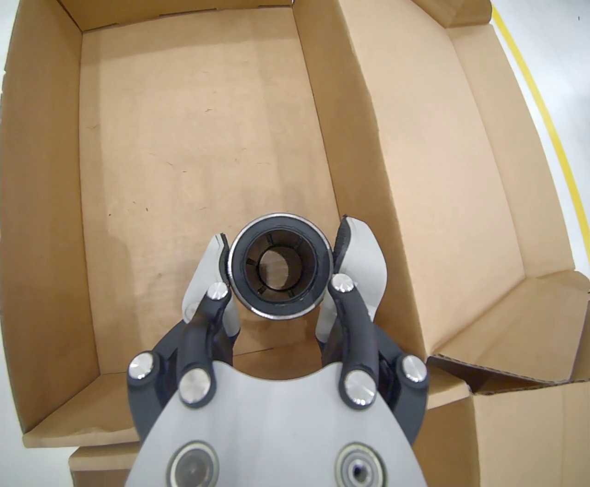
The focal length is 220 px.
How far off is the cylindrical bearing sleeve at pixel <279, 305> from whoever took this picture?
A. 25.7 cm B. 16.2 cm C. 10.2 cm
C

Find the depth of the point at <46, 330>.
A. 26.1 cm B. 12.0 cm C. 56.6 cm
B

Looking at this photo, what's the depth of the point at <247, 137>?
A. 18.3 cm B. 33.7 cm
A

